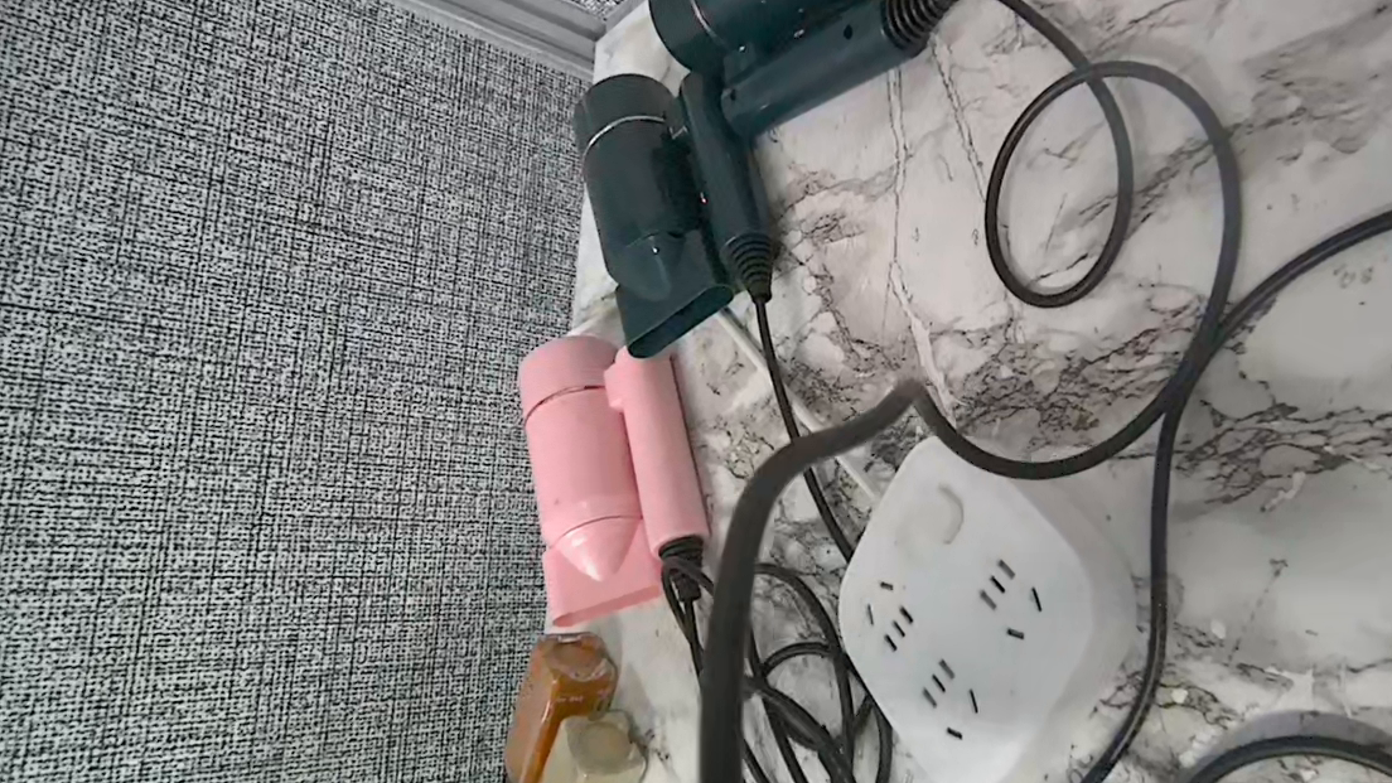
[INFO] the white power strip width (cm): 10.3
[INFO] nearer the camera, the pink blow dryer or the white power strip: white power strip
[INFO] longest side of the pink blow dryer (cm): 15.6
